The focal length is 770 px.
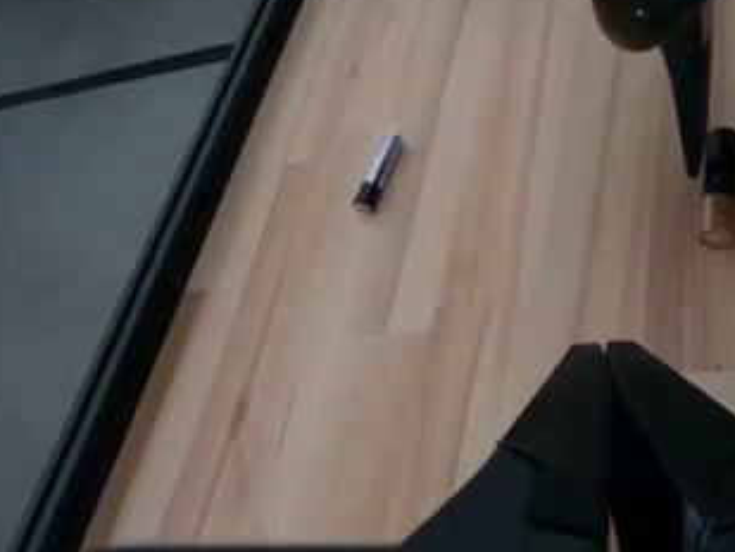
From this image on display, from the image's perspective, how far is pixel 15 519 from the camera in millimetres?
1714

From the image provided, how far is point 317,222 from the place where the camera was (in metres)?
0.399

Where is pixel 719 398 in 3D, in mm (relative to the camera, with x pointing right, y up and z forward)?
(119, -42, 246)

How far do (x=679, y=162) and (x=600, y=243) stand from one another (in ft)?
0.155

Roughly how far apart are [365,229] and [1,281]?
80.87 inches

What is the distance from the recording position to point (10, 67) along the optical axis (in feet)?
9.549

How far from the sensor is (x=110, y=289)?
1939mm

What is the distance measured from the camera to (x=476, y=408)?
296 mm

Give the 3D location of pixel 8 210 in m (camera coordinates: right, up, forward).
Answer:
(-0.990, 0.189, 2.393)

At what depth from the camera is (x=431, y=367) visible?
12.51 inches

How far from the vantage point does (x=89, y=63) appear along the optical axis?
103.68 inches

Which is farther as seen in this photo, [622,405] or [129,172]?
[129,172]

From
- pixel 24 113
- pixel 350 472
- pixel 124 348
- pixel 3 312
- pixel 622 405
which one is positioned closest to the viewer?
pixel 622 405

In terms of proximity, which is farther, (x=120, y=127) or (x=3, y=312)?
(x=120, y=127)

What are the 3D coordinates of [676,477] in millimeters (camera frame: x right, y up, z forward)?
(27, -18, 65)

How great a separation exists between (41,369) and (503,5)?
1747 mm

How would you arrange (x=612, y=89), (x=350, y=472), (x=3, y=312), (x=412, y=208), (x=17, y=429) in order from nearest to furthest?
(x=350, y=472) < (x=612, y=89) < (x=412, y=208) < (x=17, y=429) < (x=3, y=312)

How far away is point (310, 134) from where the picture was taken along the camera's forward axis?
1.440ft

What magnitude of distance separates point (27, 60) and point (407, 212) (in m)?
2.845

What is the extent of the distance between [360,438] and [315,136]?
0.185 m

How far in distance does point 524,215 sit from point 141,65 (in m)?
2.322

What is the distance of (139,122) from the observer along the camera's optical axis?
2273 mm

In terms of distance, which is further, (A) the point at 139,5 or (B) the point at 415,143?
(A) the point at 139,5
